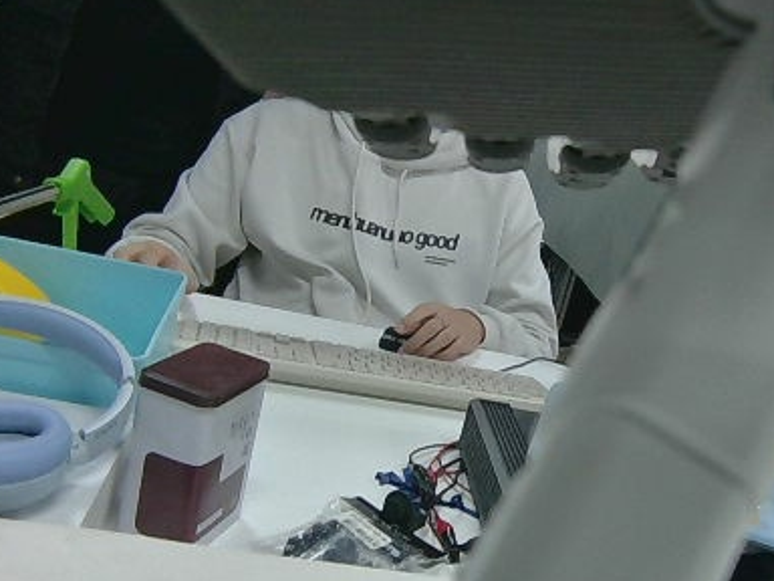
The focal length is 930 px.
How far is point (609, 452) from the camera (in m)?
0.09
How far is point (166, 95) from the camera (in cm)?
141.1
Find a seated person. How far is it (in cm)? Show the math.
Location: (359, 222)
Opposite edges: (193, 166), (543, 269)
Size in pixels = √((543 - 193)² + (269 - 166)²) = 365 px
True size ≈ 55.8 cm
Distance from the camera = focal length · true size / size in pixels = 930 · 55.8 / 365 = 142.2 cm
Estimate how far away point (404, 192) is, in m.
1.42
